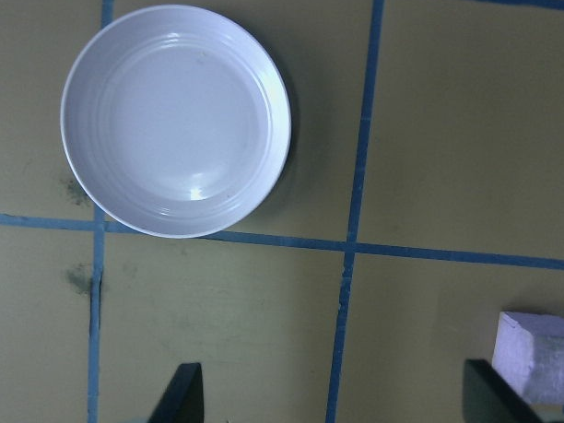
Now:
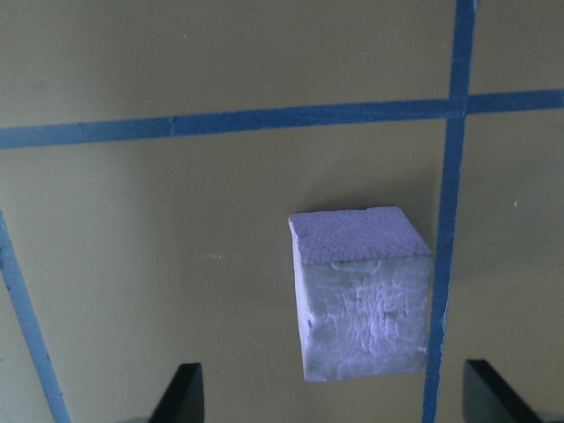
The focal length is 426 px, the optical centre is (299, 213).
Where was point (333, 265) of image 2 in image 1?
[548, 337]
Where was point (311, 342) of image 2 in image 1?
[529, 378]
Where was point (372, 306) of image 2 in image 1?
[562, 363]
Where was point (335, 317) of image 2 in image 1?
[544, 366]
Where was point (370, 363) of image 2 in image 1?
[555, 396]
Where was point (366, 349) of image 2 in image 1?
[555, 387]
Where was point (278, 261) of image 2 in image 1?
[486, 337]
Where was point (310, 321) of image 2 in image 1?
[530, 366]
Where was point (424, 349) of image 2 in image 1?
out of view
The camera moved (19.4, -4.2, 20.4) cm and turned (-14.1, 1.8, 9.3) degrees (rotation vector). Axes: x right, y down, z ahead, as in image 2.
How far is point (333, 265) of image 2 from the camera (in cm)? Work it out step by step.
In image 1: (548, 337)
Lens distortion: small
With the camera's turn undone = (548, 337) rotated by (14.1, -1.8, -9.3) degrees = (531, 190)
Shift in x = 531 - 333 = 198 px
Pixels from centre = 531 - 299 = 232 px
Depth = (focal length * move right - pixels from centre * move ahead) / shift = (426 * 19.4 - 232 * 20.4) / 198 = (8264.4 - 4732.8) / 198 = 3531.6 / 198 = 17.8 cm
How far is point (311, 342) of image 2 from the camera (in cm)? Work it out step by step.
In image 1: (529, 378)
Lens distortion: small
With the camera's turn undone = (529, 378) rotated by (14.1, -1.8, -9.3) degrees = (515, 230)
Shift in x = 515 - 311 = 204 px
Pixels from centre = 515 - 299 = 216 px
Depth = (focal length * move right - pixels from centre * move ahead) / shift = (426 * 19.4 - 216 * 20.4) / 204 = (8264.4 - 4406.4) / 204 = 3858 / 204 = 18.9 cm
